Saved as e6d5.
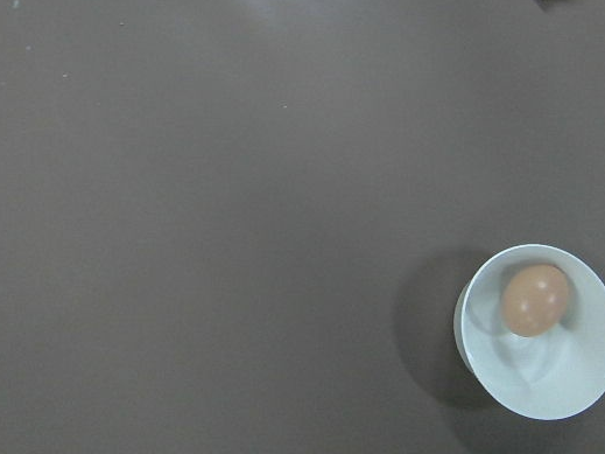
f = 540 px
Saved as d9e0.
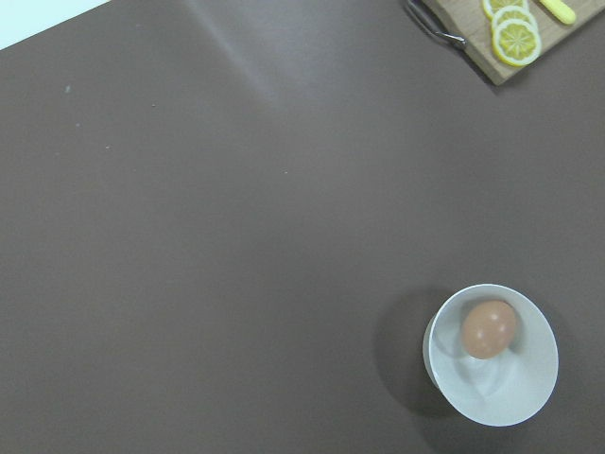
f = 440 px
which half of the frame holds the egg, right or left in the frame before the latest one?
right
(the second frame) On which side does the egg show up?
right
